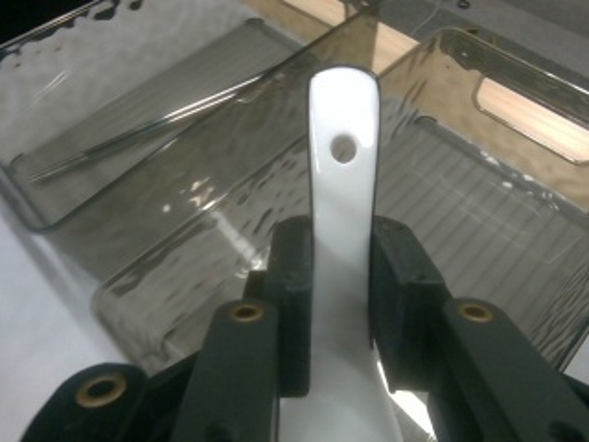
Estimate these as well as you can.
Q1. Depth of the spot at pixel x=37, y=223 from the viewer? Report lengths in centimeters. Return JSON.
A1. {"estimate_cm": 19.4}

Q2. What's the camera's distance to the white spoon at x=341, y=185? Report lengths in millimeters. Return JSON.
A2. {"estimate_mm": 84}

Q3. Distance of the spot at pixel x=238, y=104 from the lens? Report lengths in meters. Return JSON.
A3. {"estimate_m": 0.229}

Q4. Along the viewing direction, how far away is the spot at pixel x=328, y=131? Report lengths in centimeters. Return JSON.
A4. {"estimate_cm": 8.3}

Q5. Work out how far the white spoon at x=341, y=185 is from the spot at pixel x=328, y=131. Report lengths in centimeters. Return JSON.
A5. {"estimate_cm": 1.1}

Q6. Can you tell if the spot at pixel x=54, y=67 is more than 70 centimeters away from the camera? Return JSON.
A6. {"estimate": false}

